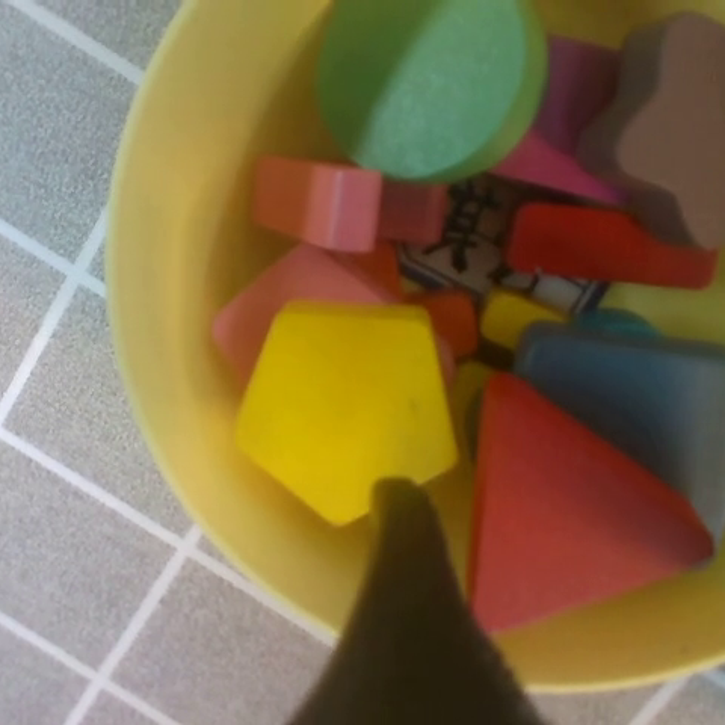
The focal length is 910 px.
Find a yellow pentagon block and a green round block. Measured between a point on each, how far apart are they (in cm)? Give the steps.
Yellow pentagon block: pixel (349, 413), depth ≈ 13.8 cm
Green round block: pixel (429, 83), depth ≈ 13.4 cm
Difference in the image plane ≈ 5.0 cm
Depth difference = 13.8 - 13.4 = 0.4 cm
Total distance = √(difference in the image plane² + depth difference²) = √(5.0² + 0.4²) = 5.0 cm
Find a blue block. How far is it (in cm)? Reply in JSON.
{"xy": [653, 399], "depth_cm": 13.2}
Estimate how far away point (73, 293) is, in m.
0.182
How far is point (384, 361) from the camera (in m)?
0.136
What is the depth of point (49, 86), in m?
0.173
